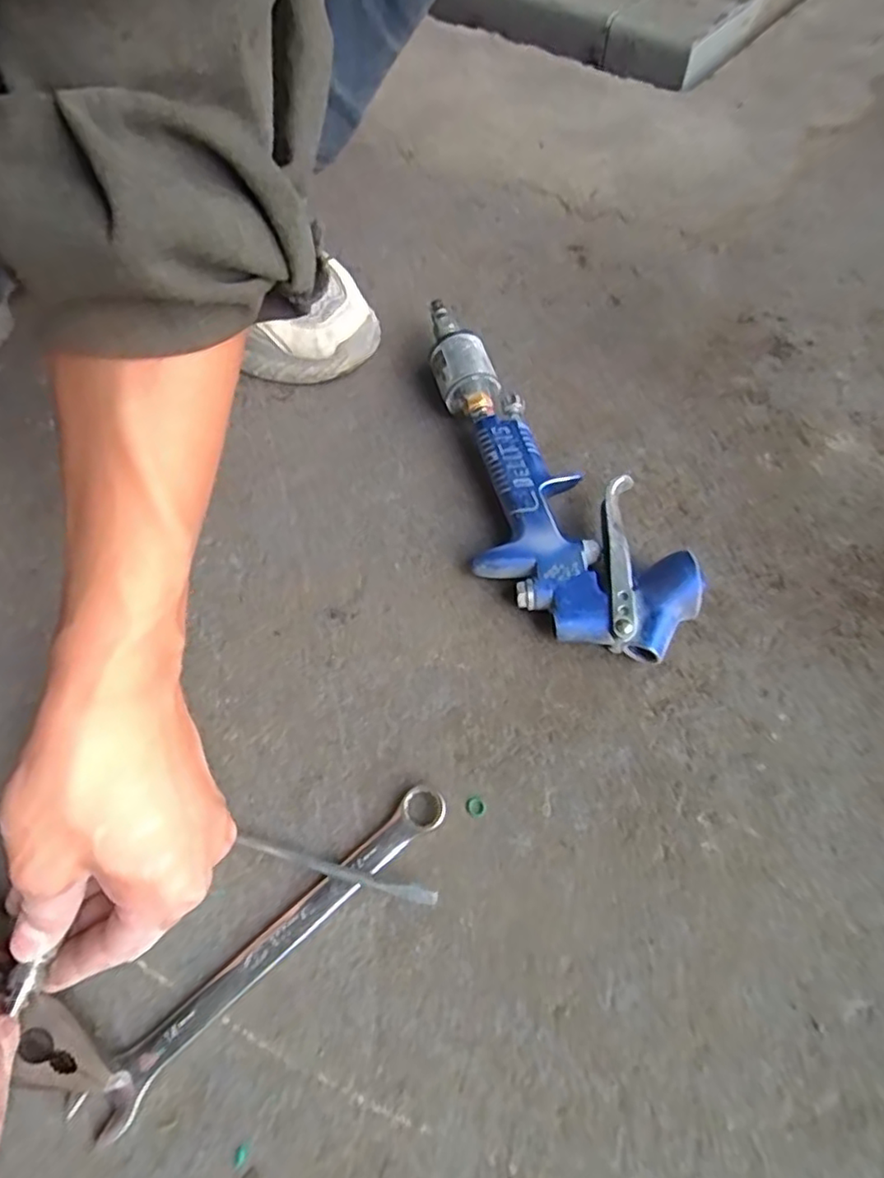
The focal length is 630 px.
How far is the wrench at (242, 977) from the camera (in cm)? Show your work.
Edge pixels: (99, 1129), (441, 794)
Physical size across the view ≈ 20.6 cm
Apparent size = √((441 − 99)² + (1129 − 794)²) = 479 px
Distance = focal length × physical size / apparent size = 630 × 20.6 / 479 = 27.1 cm
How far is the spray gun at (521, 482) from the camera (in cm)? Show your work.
Edge pixels: (430, 361), (699, 611)
Physical size across the view ≈ 22.1 cm
Apparent size = √((699 − 430)² + (611 − 361)²) = 367 px
Distance = focal length × physical size / apparent size = 630 × 22.1 / 367 = 37.9 cm
